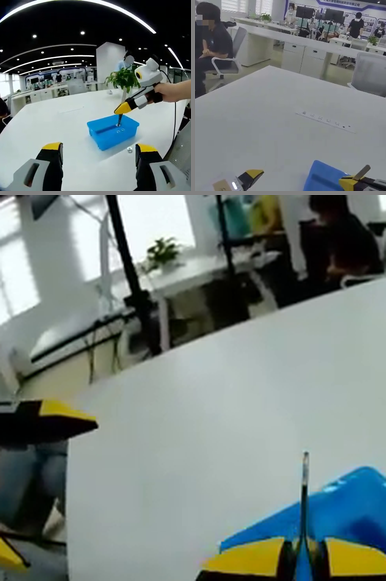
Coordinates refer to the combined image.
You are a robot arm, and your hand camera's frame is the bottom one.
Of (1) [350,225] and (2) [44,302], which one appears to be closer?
(1) [350,225]

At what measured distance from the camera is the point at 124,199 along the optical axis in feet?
12.06

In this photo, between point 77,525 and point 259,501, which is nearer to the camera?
point 259,501

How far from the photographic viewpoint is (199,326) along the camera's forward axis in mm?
2977

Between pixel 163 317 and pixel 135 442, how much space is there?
1673 millimetres

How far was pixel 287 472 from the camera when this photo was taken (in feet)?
1.01

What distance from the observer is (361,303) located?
26.64 inches

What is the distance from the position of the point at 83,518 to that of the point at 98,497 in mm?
35

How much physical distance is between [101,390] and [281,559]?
638mm

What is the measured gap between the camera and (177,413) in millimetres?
486

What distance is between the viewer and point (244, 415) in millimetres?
425

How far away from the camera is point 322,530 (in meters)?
0.21

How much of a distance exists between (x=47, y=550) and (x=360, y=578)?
0.33 meters

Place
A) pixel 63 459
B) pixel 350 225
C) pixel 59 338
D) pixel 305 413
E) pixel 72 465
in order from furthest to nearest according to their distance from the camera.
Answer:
pixel 350 225
pixel 63 459
pixel 59 338
pixel 72 465
pixel 305 413

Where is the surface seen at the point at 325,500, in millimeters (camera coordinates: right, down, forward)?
(88, 79, 206)

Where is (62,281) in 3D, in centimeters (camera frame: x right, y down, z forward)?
(-174.4, -126.9, 384.2)

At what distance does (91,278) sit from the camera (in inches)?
154.01
